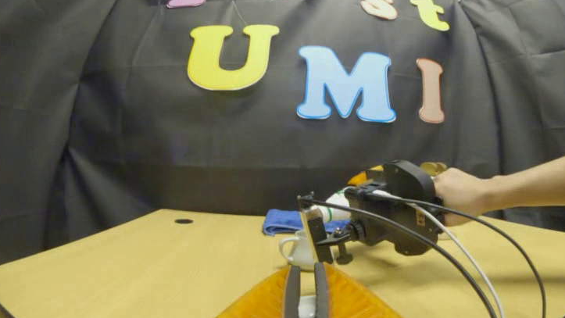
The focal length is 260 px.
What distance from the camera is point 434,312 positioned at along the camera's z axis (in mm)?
215

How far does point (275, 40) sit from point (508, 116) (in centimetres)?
103.8

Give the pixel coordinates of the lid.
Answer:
(307, 310)

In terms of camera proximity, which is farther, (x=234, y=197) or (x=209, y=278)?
(x=234, y=197)

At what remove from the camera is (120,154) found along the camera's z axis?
0.793 meters

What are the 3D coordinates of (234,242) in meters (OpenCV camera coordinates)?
(-0.115, 0.219, 0.541)

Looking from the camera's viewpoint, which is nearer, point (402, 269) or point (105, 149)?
point (402, 269)

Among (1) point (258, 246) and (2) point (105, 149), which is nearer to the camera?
(1) point (258, 246)

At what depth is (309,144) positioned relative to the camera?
2.724 ft

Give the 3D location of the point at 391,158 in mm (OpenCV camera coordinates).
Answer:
(394, -3, 838)

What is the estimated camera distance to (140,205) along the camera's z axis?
2.687ft

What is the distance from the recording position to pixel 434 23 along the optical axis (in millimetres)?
900

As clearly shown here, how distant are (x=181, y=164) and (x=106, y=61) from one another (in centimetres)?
63.2

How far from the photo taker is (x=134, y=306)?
227 millimetres

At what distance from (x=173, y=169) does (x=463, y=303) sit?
879 mm

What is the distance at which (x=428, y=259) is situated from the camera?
1.296 ft

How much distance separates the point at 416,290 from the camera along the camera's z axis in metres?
0.287

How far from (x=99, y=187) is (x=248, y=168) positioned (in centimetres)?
60.4
